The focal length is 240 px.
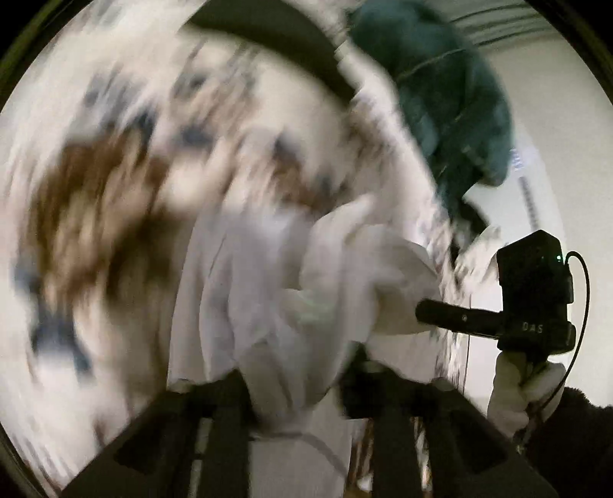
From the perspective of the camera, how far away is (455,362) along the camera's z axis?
0.581 metres

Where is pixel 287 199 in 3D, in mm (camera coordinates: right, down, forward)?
(-19, -65, 251)

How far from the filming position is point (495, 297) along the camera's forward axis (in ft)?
2.019

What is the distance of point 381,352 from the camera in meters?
0.334

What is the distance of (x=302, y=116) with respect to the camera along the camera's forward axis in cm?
28.5

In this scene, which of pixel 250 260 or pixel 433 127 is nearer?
pixel 250 260

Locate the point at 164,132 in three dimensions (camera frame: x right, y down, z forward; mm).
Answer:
(-130, -117, 164)

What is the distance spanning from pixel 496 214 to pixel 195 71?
998 mm

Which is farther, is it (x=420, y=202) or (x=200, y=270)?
(x=420, y=202)

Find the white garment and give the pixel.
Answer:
(267, 276)

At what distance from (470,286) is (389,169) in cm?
46.4

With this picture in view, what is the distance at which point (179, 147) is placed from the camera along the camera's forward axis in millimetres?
174

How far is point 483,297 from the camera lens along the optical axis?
2.138 feet

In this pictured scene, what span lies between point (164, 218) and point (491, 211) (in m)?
1.006

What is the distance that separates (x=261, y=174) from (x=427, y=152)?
526 mm

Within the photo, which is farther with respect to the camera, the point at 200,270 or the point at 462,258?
the point at 462,258

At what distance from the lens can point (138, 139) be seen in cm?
14.7

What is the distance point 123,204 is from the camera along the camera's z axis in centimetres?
14.0
